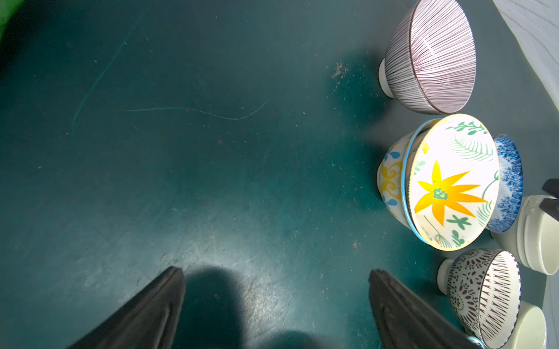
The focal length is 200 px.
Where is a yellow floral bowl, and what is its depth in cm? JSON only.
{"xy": [451, 182], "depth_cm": 21.8}
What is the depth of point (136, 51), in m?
0.138
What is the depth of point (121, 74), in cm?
13.5
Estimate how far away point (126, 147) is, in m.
0.136
